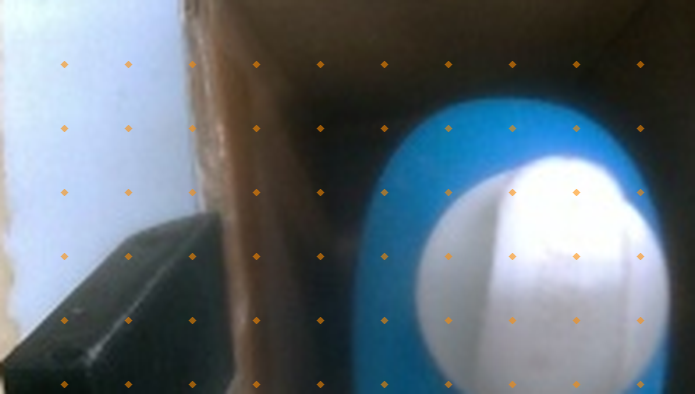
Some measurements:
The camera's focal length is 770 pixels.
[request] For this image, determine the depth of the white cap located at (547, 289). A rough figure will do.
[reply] 0.09 meters
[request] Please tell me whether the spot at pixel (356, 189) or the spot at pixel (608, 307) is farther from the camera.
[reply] The spot at pixel (356, 189)
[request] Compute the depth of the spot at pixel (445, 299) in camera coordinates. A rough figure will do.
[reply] 0.10 meters
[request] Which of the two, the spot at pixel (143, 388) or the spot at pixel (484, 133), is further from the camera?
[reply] The spot at pixel (484, 133)
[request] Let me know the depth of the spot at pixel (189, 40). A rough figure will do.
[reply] 0.13 meters
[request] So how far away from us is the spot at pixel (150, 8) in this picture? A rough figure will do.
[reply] 0.32 meters
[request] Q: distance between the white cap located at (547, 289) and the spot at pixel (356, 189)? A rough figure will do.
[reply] 0.18 meters
